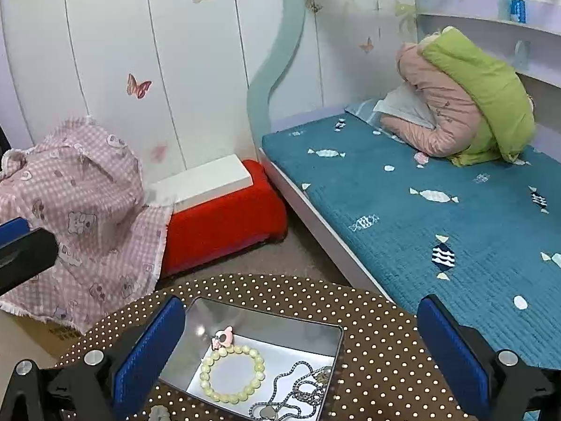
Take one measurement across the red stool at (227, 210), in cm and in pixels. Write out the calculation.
Actual span ~ 50.6 cm
Edge pixels: (168, 230), (277, 195)
Apparent span = sqrt((277 - 168)**2 + (230 - 195)**2) = 114 px
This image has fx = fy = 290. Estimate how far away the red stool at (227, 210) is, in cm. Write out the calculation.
Depth = focal length * actual span / apparent span = 290 * 50.6 / 114 = 128.7 cm
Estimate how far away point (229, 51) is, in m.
1.186
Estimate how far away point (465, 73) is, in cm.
91.7
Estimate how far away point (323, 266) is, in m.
1.290
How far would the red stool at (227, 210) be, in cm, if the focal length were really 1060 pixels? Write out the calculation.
Depth = focal length * actual span / apparent span = 1060 * 50.6 / 114 = 470.5 cm
